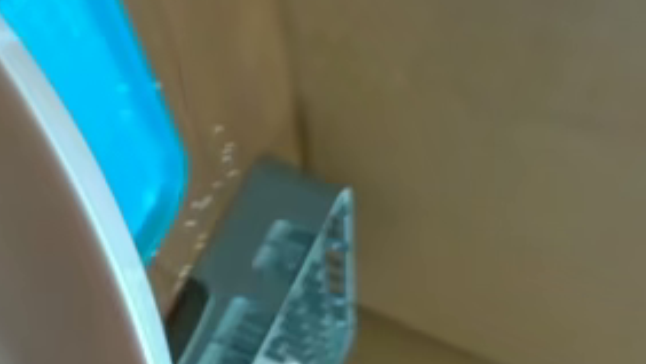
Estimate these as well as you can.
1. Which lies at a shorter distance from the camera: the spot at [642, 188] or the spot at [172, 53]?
the spot at [172, 53]
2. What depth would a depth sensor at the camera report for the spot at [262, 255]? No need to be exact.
767 millimetres
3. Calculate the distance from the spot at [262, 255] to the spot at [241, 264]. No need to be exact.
23 millimetres
